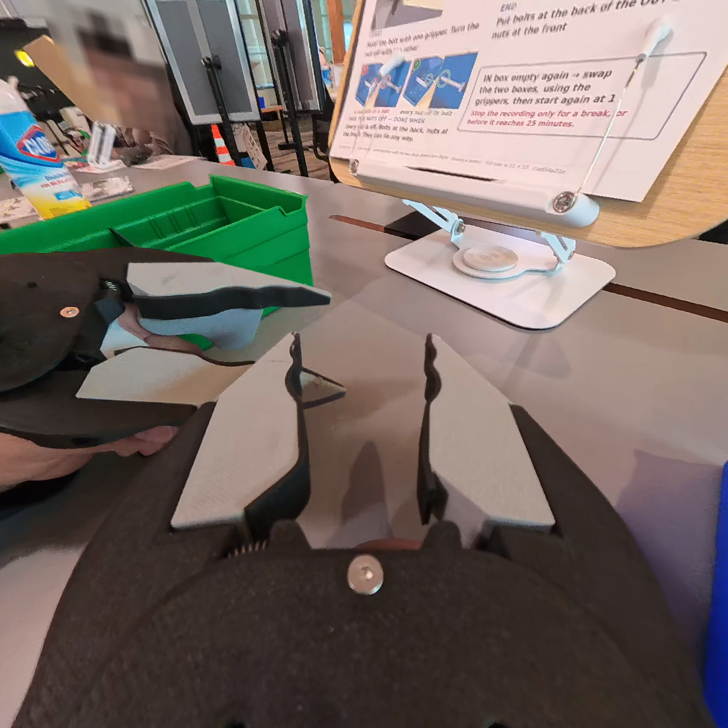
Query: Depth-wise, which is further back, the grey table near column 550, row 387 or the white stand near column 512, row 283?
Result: white stand
